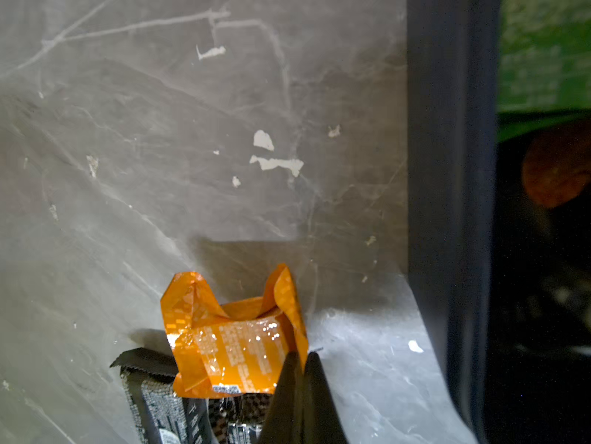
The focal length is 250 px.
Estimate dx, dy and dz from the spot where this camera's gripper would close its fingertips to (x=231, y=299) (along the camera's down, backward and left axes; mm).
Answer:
(-13, -36, 34)

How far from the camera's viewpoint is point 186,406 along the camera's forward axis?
13.5cm

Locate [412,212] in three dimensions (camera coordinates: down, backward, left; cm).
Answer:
(-0.3, -9.8, -4.6)

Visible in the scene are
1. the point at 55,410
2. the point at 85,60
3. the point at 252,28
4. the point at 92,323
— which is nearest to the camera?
the point at 252,28

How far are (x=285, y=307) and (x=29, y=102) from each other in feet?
0.553

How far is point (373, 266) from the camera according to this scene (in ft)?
0.358

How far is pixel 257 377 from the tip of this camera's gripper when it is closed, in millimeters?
21

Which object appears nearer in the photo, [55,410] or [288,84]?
[288,84]

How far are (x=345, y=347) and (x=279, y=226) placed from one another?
6.4 cm

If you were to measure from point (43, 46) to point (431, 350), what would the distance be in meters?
0.229

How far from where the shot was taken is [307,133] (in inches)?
4.05

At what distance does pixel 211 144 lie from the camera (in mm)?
114

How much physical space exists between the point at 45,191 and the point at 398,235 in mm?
194

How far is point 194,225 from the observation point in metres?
0.126

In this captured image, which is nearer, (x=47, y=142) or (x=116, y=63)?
(x=116, y=63)

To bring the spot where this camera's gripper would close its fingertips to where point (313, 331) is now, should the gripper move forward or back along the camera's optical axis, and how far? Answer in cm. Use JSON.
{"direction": "forward", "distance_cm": 2.9}

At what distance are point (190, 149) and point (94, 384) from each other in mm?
180

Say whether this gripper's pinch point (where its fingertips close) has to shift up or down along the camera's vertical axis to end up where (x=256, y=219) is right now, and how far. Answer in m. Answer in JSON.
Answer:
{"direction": "up", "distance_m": 0.052}

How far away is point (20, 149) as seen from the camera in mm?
142

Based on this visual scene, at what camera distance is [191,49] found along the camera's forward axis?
10.6 cm

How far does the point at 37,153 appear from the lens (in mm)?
140

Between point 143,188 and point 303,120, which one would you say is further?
point 143,188

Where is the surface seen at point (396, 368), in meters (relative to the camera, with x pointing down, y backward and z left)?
(0.065, -0.118, -0.048)

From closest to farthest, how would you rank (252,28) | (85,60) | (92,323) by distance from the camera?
(252,28) < (85,60) < (92,323)

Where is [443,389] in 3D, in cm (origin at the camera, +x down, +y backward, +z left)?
(7.2, -11.5, -6.8)

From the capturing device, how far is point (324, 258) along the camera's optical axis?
0.113m

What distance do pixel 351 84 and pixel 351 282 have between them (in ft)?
0.251
